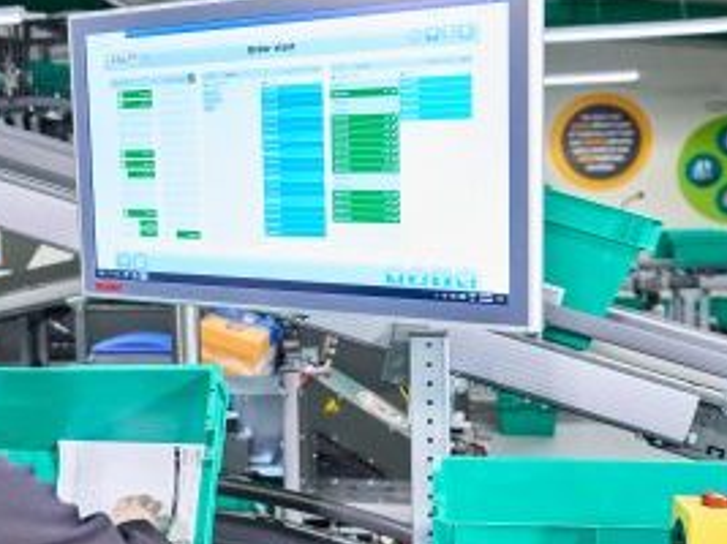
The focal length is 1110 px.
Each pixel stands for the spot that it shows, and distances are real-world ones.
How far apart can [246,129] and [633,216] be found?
0.49m

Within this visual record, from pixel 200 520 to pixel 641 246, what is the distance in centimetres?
64

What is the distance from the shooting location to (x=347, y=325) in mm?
1435

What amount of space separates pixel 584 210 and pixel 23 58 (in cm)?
652

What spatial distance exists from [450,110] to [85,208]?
59 cm

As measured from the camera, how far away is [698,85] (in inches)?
445

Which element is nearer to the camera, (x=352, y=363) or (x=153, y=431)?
(x=153, y=431)

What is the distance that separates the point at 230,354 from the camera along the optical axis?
3.04m

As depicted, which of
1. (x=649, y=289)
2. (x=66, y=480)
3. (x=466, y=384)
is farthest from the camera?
(x=649, y=289)

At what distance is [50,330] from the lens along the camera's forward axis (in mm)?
4397

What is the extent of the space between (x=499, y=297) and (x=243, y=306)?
14.2 inches

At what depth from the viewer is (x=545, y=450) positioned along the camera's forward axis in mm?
5514

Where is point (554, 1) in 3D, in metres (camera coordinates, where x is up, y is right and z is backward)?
(2.36, 1.63, -9.97)

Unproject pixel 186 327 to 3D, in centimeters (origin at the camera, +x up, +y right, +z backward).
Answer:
(-13, -40, -245)

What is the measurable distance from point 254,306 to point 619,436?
4422mm

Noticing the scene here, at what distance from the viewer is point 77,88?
1.51m

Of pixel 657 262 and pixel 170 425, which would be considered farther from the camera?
pixel 657 262

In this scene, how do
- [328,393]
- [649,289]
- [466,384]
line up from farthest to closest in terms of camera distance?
[649,289] → [328,393] → [466,384]

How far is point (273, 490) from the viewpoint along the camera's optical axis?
1.75 m

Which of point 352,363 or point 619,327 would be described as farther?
point 352,363

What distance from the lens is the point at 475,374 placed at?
1.49 m

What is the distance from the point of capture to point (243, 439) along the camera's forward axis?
129 inches

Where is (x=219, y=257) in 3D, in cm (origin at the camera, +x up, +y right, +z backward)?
(2, -19, -144)
